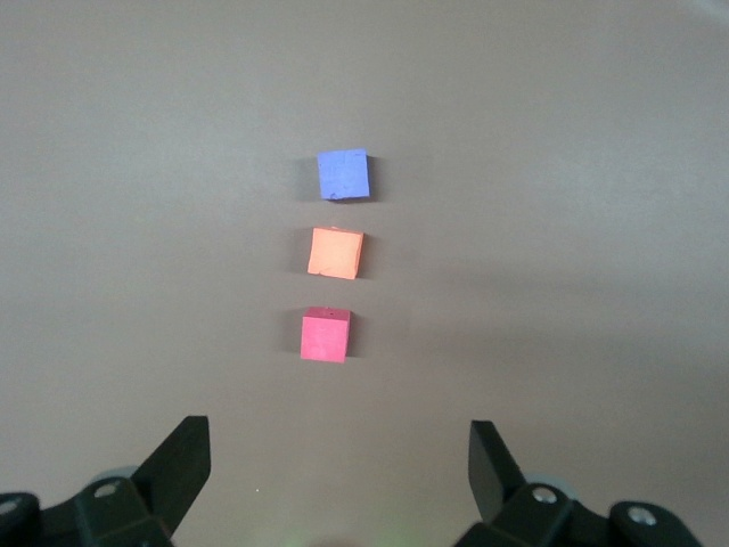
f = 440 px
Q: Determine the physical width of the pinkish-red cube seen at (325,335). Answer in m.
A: around 0.06 metres
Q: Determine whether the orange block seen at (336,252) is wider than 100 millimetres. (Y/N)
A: N
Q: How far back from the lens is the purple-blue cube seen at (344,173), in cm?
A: around 56 centimetres
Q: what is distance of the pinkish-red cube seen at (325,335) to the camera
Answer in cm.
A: around 59 centimetres
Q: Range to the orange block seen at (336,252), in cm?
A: around 57 centimetres
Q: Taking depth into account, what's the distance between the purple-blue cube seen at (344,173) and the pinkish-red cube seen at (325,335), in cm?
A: around 21 centimetres
